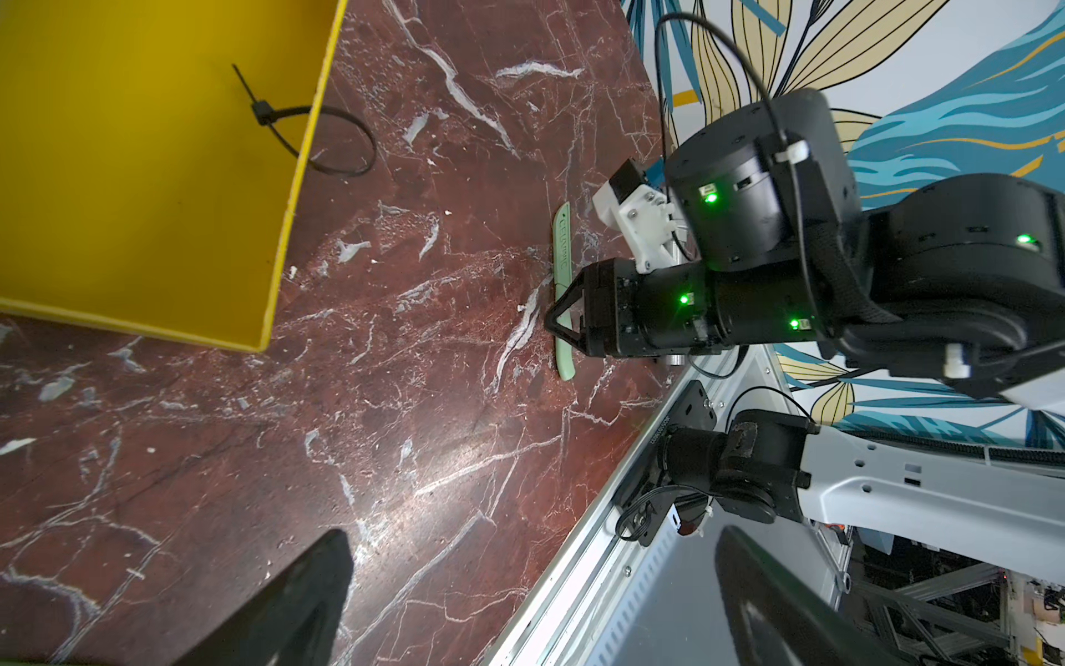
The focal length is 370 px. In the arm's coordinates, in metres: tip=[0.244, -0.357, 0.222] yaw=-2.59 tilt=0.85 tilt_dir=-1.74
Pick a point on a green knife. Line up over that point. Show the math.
Green knife: pixel (563, 265)
Spot straight below the gripper: (353, 444)
Gap right in the picture ≈ 0.187 m
Gap up in the picture ≈ 0.151 m
Picture right, in the arm's axes = (cos(yaw), sin(yaw)) = (cos(-2.59), sin(-2.59)) = (-0.852, -0.524)
Picture up, in the arm's axes = (-sin(yaw), cos(yaw)) = (0.524, -0.852)
Move = gap right * picture right + gap up * picture up = 0.187 * (-0.852, -0.524) + 0.151 * (0.524, -0.852) = (-0.080, -0.227) m
Goal = tip + move = (0.244, -0.357) + (-0.080, -0.227) = (0.164, -0.584) m
Length of the move = sqrt((-0.080)^2 + (-0.227)^2) = 0.241 m
Lined up before moving (within 0.02 m)? 0.241 >= 0.02, so no
